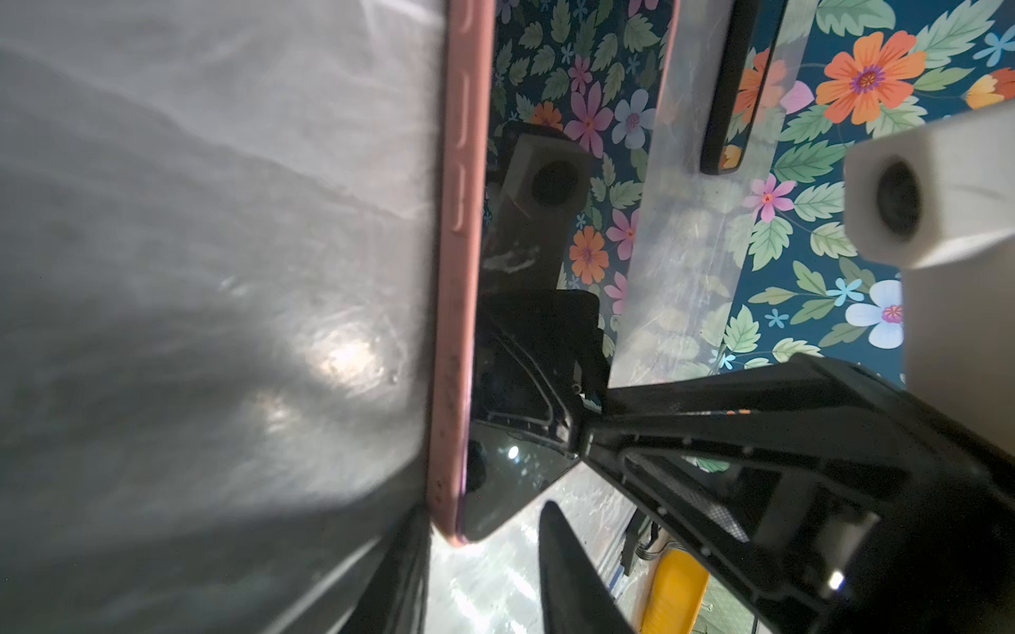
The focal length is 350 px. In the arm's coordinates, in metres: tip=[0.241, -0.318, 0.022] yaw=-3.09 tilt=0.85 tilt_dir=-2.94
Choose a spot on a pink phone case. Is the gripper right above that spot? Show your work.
Pink phone case: at (460, 247)
Where the gripper would land: (479, 521)
Gap right in the picture: about -0.003 m
Gap up in the picture: about 0.069 m
Picture right, in the arm's axes = (cos(yaw), sin(yaw)) = (cos(-3.09), sin(-3.09)) = (-0.999, -0.052)
Picture up, in the arm's axes = (-sin(yaw), cos(yaw)) = (0.052, -0.999)
Move = gap right * picture right + gap up * picture up = -0.003 * (-0.999, -0.052) + 0.069 * (0.052, -0.999) = (0.007, -0.069) m
Target = tip + move = (0.241, -0.318) + (0.007, -0.069) = (0.248, -0.387) m
Length of the move = sqrt(0.007^2 + (-0.069)^2) = 0.069 m
Lined up (within 0.02 m)? 0.069 >= 0.02, so no
